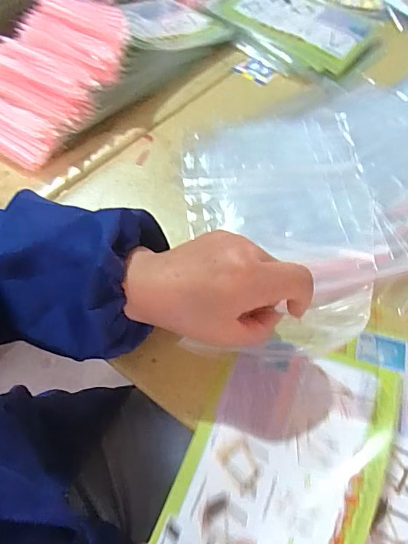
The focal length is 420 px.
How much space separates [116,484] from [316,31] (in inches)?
26.10

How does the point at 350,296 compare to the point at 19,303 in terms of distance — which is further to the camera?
the point at 350,296

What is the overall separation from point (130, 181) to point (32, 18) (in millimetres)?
269

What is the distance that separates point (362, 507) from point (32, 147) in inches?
19.01

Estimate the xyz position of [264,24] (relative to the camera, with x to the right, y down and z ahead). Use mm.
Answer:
(91, -365, 636)

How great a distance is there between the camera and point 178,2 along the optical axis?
0.687 m

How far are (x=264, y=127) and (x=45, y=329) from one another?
0.376m

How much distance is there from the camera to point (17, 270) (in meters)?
0.318

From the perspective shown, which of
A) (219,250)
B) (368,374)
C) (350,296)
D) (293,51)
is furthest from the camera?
(293,51)

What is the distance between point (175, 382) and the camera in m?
0.348

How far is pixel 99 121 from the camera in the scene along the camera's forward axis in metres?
0.537

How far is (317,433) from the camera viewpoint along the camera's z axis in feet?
1.049

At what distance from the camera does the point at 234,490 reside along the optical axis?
1.004 ft

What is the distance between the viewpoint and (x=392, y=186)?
469 millimetres

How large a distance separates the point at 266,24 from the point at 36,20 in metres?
0.318

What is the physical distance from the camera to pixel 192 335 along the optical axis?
1.036 ft

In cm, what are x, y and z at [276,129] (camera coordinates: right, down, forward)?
(9.4, -17.8, 53.9)

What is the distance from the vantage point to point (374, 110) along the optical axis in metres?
0.546

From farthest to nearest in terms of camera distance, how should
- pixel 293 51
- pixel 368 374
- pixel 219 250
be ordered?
pixel 293 51 → pixel 368 374 → pixel 219 250

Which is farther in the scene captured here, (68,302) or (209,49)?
(209,49)

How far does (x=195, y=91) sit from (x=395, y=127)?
269 mm

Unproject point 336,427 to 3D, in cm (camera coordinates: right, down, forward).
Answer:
(10.4, 12.2, 32.0)
